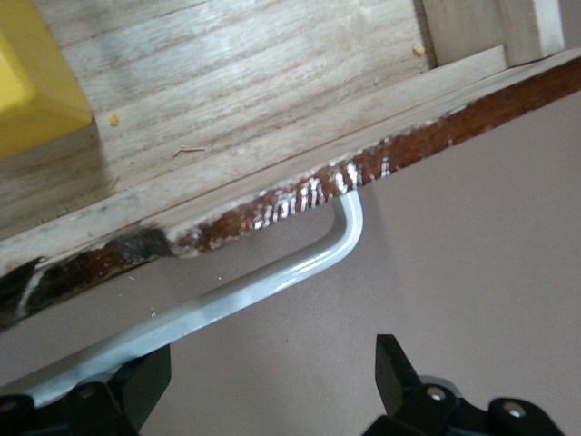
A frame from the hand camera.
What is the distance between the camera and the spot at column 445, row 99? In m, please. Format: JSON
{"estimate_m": 0.13}
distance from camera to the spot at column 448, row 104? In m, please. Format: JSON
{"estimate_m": 0.12}
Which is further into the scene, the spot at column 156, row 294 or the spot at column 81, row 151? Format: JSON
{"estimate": "spot at column 156, row 294"}
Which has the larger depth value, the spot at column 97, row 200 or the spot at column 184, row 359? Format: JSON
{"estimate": "spot at column 184, row 359"}
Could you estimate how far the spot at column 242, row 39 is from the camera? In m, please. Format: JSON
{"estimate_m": 0.14}
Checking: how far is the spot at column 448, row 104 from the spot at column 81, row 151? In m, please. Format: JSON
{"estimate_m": 0.13}
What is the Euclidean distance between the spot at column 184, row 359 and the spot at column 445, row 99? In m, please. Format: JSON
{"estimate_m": 0.25}
